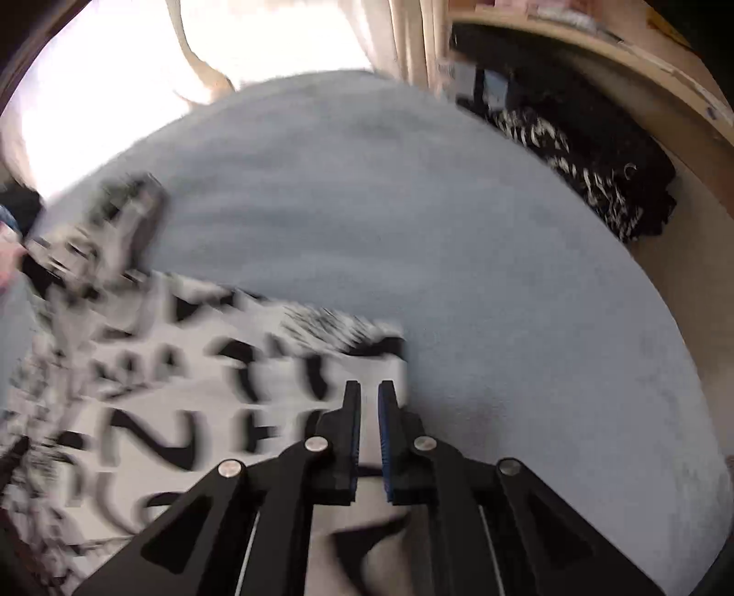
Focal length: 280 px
Operator: Distance of pixel x=375, y=146 from the lens?
Robot: It's roughly 310 millimeters from the lens.
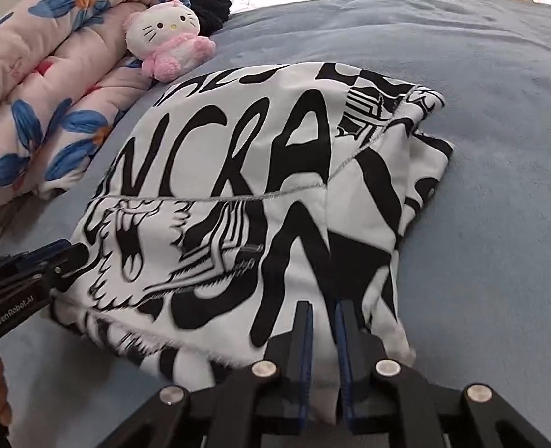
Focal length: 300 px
Operator: Distance of pixel x=182, y=116 from the lens?
Robot: It's roughly 261 millimeters from the lens.
